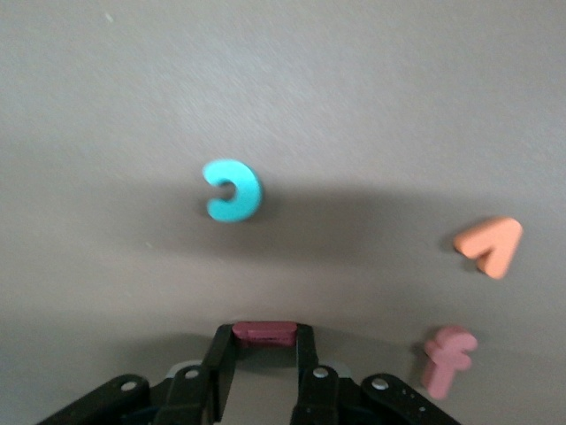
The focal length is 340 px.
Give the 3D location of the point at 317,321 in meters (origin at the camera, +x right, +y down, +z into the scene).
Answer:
(0.014, 0.047, 0.154)

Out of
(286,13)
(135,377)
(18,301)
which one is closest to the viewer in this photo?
(135,377)

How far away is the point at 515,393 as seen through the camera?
159mm

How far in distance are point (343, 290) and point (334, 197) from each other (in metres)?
0.04

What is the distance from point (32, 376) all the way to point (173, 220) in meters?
0.10

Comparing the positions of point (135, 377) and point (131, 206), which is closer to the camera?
point (135, 377)

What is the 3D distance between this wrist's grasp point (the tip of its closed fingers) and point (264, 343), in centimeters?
1.6

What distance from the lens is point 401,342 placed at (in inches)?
6.11

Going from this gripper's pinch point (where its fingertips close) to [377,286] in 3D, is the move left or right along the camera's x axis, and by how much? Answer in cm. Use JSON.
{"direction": "right", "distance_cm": 5.1}

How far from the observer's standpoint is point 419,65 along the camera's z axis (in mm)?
135

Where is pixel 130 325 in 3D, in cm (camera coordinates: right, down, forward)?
(-7.1, 5.0, 15.5)

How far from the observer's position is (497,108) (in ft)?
0.45

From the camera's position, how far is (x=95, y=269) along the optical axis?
5.96 inches

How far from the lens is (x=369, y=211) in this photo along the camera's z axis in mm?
146

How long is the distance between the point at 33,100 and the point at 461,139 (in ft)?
0.58

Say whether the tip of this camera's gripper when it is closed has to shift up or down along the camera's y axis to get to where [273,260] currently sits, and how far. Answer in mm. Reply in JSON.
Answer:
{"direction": "up", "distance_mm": 43}

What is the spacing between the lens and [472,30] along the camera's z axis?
0.13 meters

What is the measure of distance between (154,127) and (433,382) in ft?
0.54

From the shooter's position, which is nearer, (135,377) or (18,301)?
(135,377)

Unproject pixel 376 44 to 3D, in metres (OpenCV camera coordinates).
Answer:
(0.036, -0.068, 0.134)

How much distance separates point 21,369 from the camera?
160mm

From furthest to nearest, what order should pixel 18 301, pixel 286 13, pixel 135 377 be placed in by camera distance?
1. pixel 18 301
2. pixel 286 13
3. pixel 135 377

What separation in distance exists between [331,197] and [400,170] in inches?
1.21

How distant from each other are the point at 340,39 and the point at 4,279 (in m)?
0.18

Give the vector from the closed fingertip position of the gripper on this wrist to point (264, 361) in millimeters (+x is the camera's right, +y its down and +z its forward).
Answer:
(1, 5, -7)

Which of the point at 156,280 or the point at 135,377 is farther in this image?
the point at 156,280

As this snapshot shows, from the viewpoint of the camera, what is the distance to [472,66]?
135 millimetres
